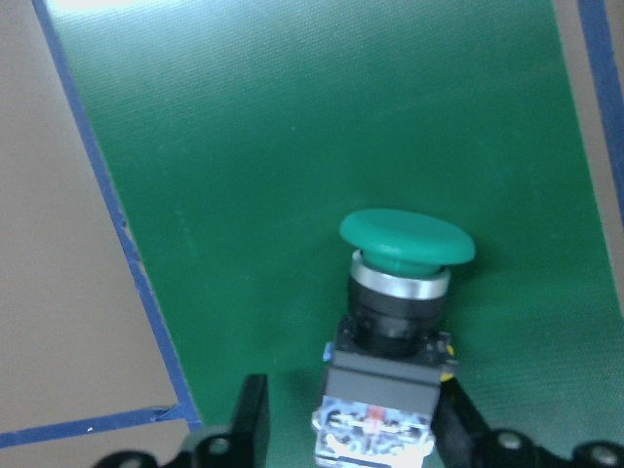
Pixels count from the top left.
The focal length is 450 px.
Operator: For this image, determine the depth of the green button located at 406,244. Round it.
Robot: The green button located at 406,244 sits about 13 centimetres away.
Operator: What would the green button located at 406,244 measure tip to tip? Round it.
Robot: 4 centimetres or so.
